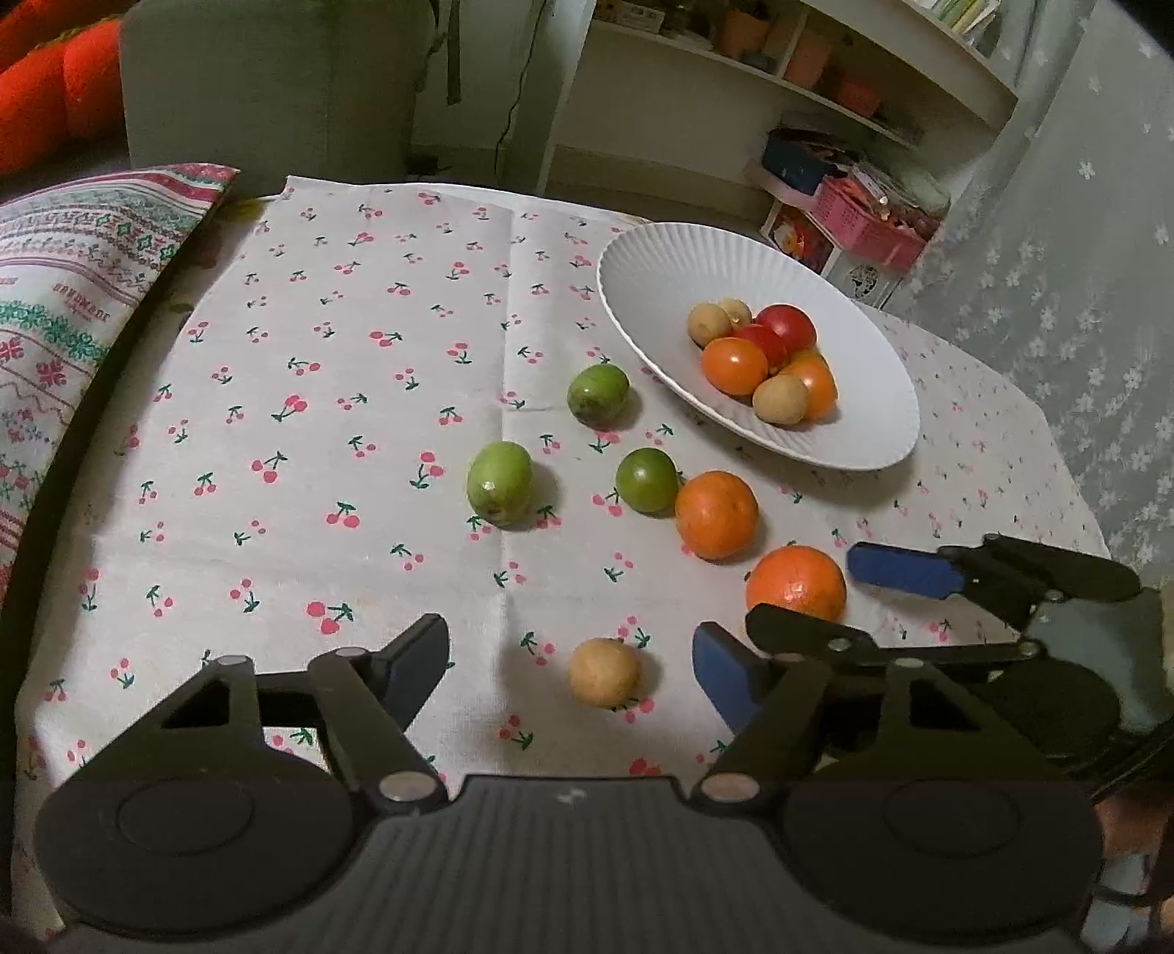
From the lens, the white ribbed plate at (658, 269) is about 31.2cm away.
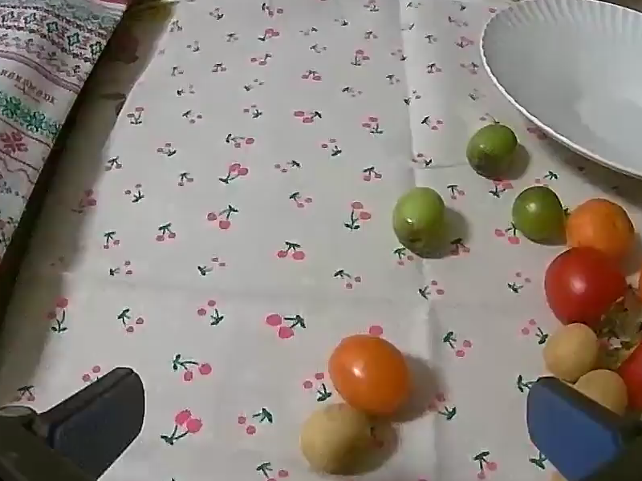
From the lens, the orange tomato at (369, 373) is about 22.8cm away.
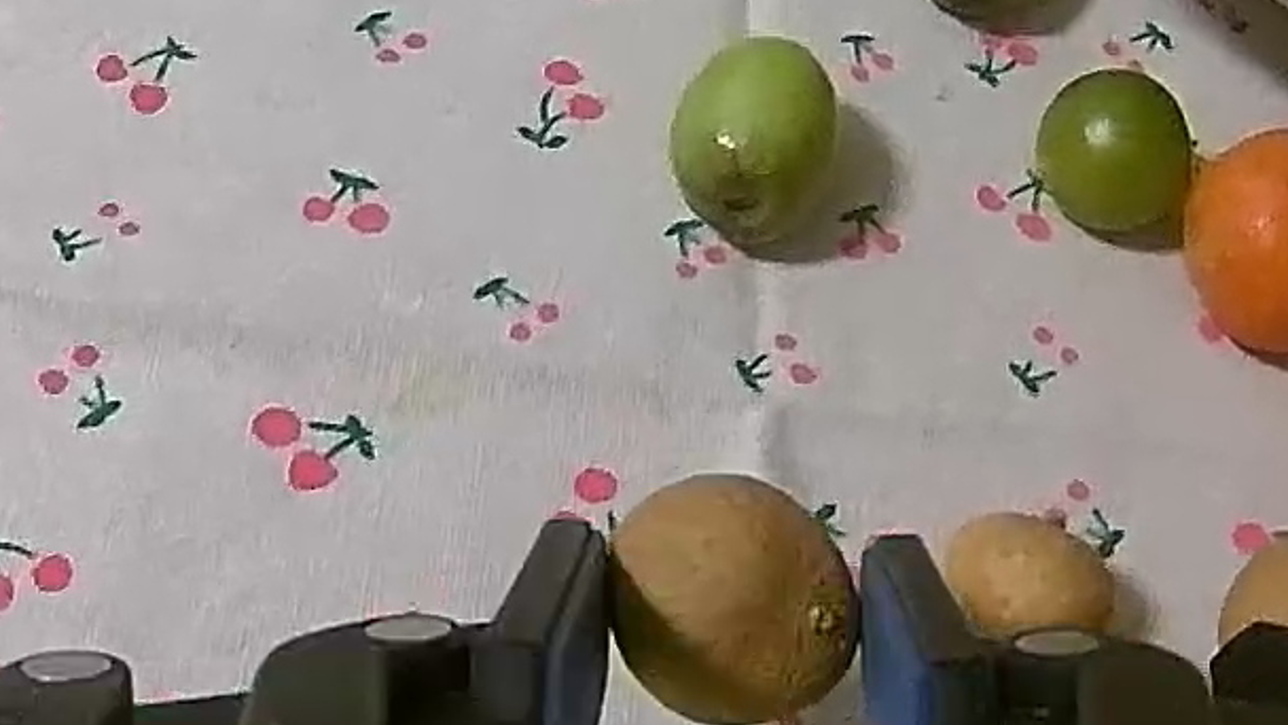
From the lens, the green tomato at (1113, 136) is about 26.2cm away.
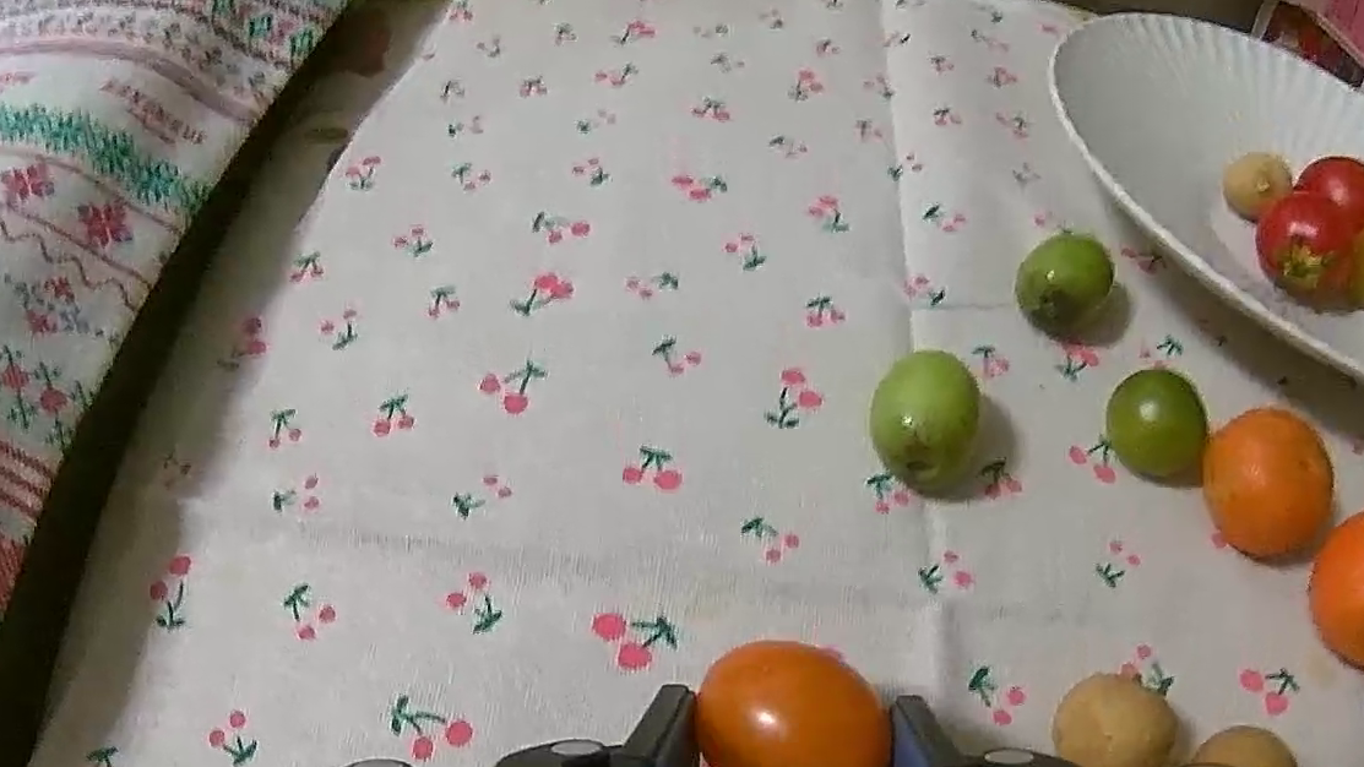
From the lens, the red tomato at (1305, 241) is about 25.6cm away.
